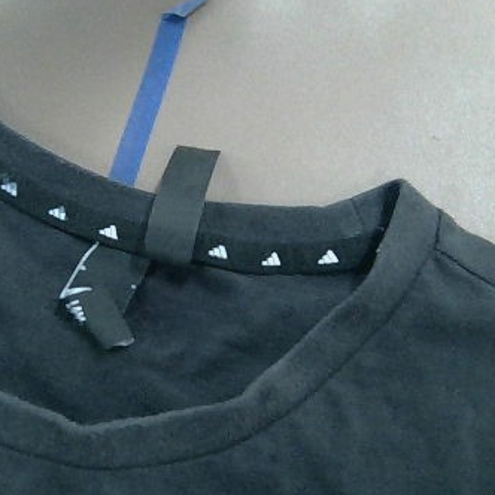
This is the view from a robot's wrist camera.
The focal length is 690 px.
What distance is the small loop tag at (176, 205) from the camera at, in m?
0.228 meters.
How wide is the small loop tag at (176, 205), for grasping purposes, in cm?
1.6 centimeters.
